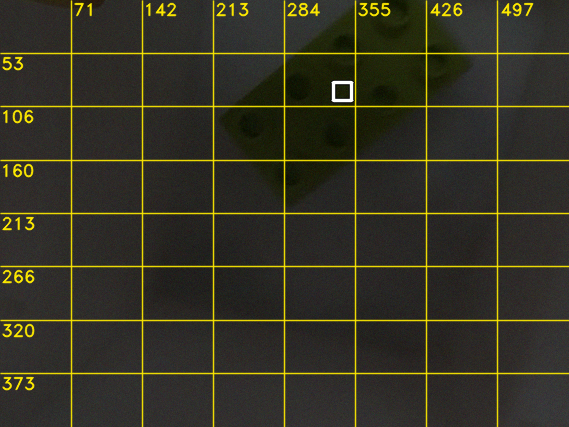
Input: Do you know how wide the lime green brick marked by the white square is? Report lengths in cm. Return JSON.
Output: {"result_cm": 3.1}
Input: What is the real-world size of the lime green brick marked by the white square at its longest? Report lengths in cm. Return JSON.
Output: {"result_cm": 6.3}
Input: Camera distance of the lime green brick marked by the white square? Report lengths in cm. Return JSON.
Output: {"result_cm": 17.6}
